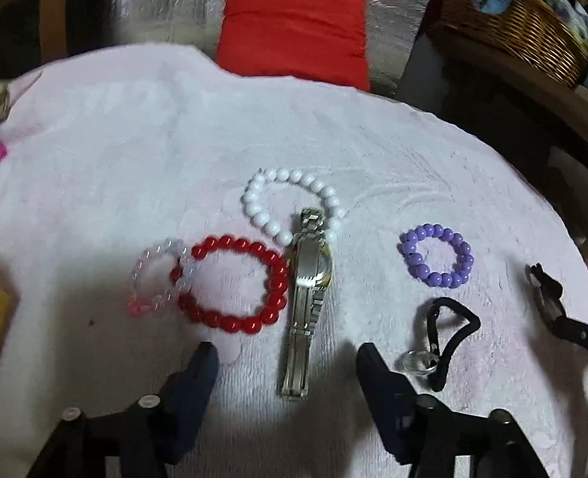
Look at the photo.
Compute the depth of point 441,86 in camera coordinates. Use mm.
Its depth is about 842 mm.
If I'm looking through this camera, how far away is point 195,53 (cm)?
Depth: 42.7 cm.
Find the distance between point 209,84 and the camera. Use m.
Close to 0.370 m.
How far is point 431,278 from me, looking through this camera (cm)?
That's 16.0 cm.
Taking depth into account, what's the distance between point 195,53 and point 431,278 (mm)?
That's roughly 545 mm.
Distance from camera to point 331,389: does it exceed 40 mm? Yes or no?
yes
